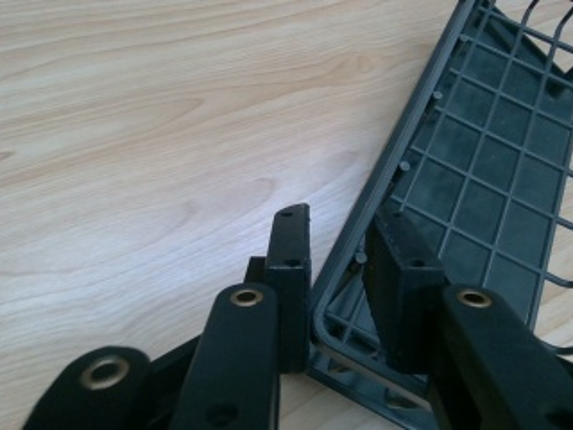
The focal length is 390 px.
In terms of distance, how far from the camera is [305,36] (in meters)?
0.25

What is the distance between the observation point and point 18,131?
0.659 ft

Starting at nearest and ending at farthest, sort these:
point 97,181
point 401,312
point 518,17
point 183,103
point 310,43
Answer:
point 401,312 < point 97,181 < point 183,103 < point 310,43 < point 518,17

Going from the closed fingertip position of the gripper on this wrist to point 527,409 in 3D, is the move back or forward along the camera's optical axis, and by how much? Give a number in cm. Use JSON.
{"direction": "back", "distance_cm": 6.7}

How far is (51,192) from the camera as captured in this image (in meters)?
0.19

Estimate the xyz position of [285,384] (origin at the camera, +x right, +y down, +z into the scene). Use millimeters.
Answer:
(0, 72, 164)

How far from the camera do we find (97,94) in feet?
0.70

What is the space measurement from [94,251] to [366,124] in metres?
0.16

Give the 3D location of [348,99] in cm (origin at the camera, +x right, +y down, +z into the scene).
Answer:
(3.7, -6.9, 23.1)

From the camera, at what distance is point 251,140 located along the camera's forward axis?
0.695ft

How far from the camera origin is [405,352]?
75mm

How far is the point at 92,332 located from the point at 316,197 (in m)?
0.12

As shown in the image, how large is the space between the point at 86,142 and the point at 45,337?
0.316 ft

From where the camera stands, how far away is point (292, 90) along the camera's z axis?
22.9 centimetres

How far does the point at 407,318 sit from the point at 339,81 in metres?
0.19

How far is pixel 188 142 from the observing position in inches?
8.17

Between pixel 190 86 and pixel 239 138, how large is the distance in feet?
0.15

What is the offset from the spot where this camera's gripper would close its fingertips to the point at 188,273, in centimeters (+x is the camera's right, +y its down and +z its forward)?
(-5.8, 1.9, 6.6)

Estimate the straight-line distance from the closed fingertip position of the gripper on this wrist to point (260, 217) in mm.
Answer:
85

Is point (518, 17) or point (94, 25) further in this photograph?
point (518, 17)

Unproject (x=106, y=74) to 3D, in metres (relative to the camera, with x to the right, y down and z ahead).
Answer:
(-0.101, -0.079, 0.221)

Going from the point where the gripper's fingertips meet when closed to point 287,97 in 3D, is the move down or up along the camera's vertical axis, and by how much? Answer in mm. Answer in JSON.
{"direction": "up", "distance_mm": 76}

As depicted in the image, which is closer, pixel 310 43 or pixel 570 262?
pixel 570 262

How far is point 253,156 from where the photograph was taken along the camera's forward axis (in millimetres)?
208

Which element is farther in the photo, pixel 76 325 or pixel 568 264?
pixel 568 264

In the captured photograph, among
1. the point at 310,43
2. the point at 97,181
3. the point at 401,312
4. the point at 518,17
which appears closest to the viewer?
the point at 401,312

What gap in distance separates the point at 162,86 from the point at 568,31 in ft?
0.97
